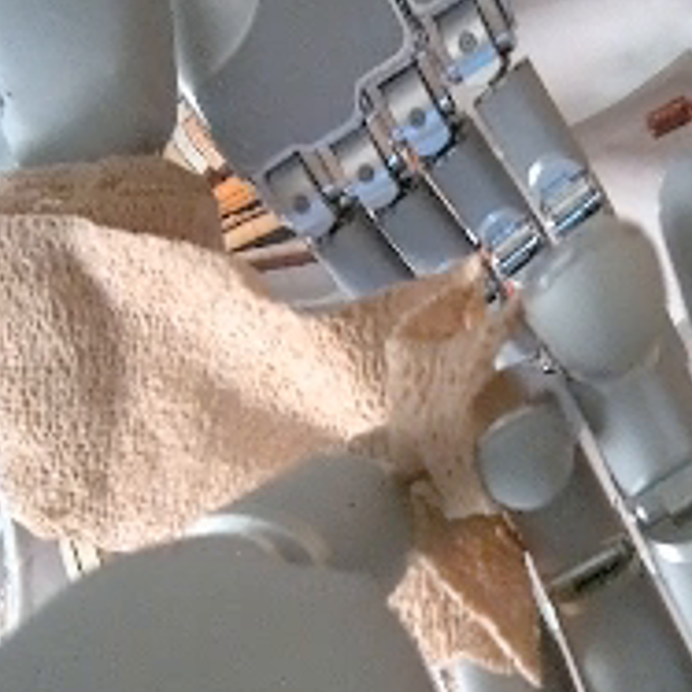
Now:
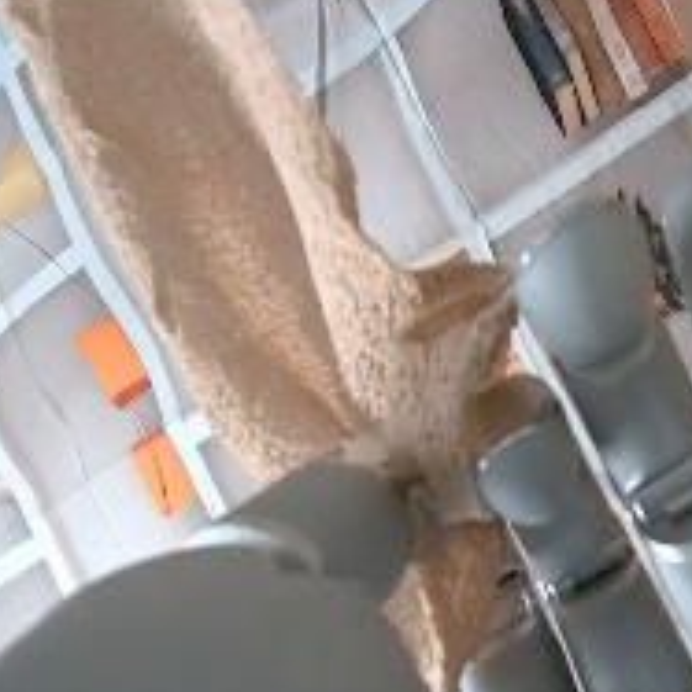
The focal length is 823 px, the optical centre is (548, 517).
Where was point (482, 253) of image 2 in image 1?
out of view
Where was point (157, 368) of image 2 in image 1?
out of view
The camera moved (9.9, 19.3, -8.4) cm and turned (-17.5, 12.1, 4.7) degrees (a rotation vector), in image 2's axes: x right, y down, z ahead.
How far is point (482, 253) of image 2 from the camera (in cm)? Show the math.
Match in image 1: out of view, so can't triangulate
Depth ≈ 65.0 cm
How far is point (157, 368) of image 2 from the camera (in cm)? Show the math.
Match in image 1: out of view, so can't triangulate
Depth ≈ 70.5 cm
